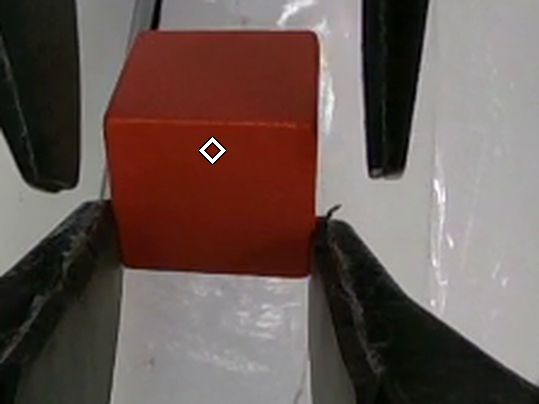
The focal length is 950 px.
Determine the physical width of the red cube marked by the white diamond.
0.030 m
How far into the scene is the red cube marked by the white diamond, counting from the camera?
0.135 m
